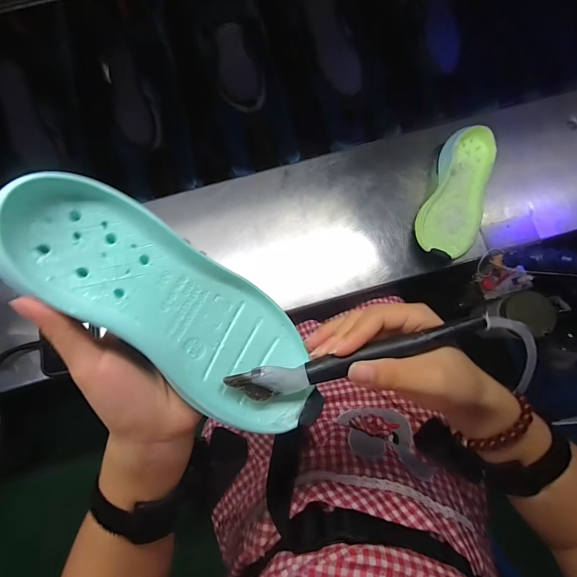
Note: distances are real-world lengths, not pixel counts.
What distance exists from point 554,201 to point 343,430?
0.514 m

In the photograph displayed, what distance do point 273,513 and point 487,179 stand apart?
0.548 m

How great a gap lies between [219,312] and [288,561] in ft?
0.813

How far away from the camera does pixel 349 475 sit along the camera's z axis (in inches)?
14.05

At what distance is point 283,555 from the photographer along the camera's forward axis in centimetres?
32.4

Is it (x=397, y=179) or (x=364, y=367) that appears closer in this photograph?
(x=364, y=367)

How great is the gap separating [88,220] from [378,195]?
1.513ft

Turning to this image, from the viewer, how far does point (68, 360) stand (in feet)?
0.599

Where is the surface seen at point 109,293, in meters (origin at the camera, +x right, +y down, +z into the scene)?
(-0.103, 0.003, 0.194)

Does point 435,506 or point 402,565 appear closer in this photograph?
point 402,565

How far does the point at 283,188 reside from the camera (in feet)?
1.802

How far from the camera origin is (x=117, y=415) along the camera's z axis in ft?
0.640

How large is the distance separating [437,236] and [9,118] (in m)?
0.745

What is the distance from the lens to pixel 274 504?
1.142 feet

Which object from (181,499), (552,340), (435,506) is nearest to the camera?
(181,499)

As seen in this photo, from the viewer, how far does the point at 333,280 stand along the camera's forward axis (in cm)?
52.9

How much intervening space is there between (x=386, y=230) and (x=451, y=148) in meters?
0.163

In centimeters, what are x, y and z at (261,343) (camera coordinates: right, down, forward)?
(-2.0, 4.0, 24.7)

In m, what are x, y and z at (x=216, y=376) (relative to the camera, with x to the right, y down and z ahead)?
(-0.048, 0.058, 0.227)

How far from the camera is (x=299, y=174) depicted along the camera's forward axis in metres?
0.548

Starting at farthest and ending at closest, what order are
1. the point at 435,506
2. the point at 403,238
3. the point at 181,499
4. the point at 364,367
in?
the point at 403,238
the point at 435,506
the point at 181,499
the point at 364,367

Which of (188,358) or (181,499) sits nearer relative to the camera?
(188,358)

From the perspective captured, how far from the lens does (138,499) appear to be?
22.4 centimetres
